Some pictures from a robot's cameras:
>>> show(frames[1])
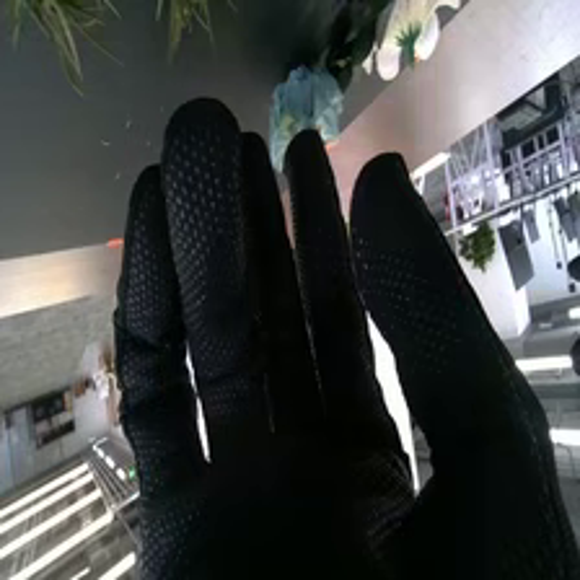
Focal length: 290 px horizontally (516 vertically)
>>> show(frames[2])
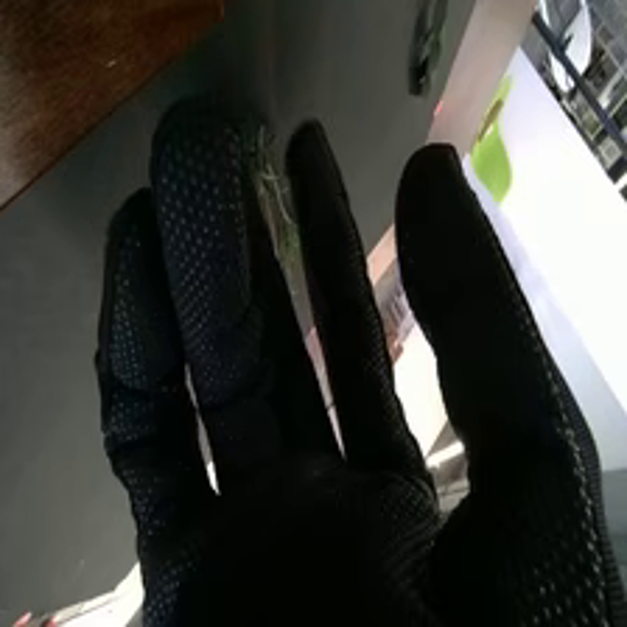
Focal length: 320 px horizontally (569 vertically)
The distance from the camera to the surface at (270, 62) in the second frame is 15.4 centimeters.
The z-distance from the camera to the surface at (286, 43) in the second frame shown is 15.5 centimeters.
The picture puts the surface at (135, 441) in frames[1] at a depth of 9.0 centimeters.
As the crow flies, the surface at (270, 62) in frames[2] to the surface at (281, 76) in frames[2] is 0.9 centimeters.
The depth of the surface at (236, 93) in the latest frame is 14.9 centimeters.
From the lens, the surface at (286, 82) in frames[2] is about 16.6 centimeters away.
